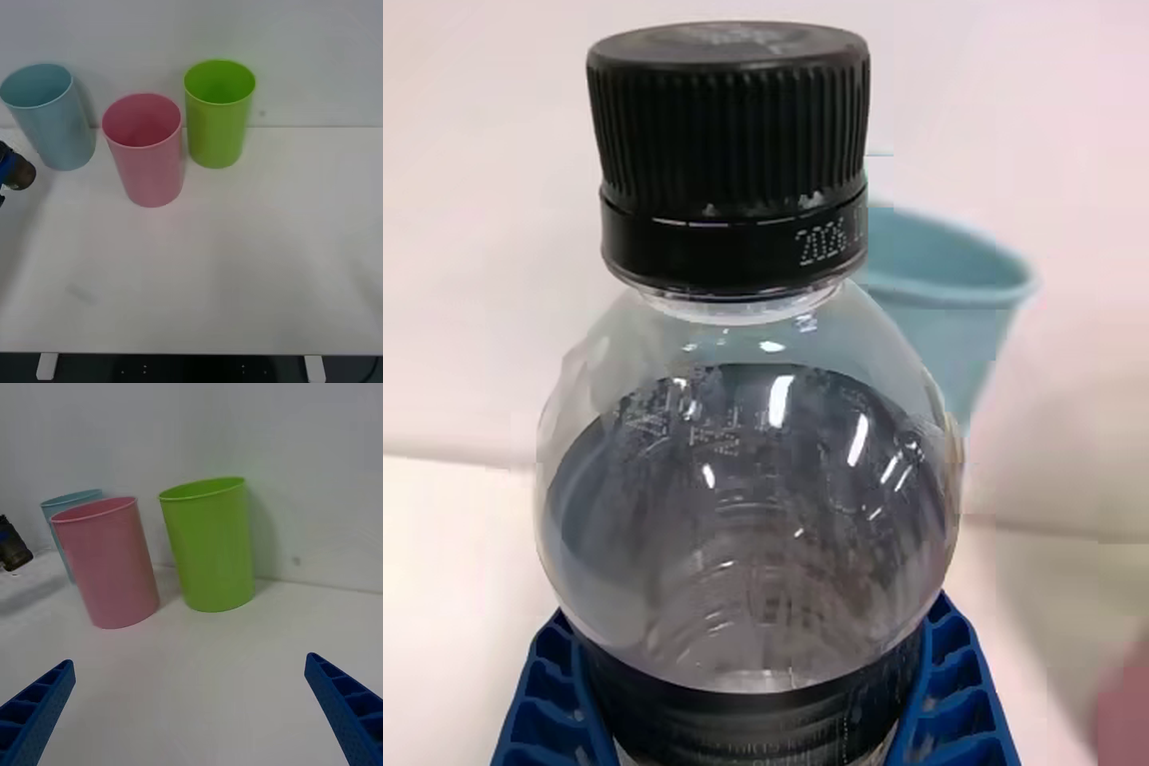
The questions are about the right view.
What depth does the camera see pixel column 456, row 99 at? I need it in metres.
0.328 metres
What depth does the camera see pixel column 449, row 93 at? I need it in metres.
0.326 metres
What depth does the camera see pixel column 1041, row 443 at? I need it in metres.
0.451 metres
What depth does the camera see pixel column 994, row 576 at? I need it in metres.
0.438 metres
What depth does the camera see pixel column 941, row 377 at? I need it in metres.
0.234 metres
What depth does the camera see pixel column 1100, row 731 at? I need it in metres.
0.314 metres
Find the distance between pixel column 499, row 453 and the camera. I need it in metres.
0.433 metres
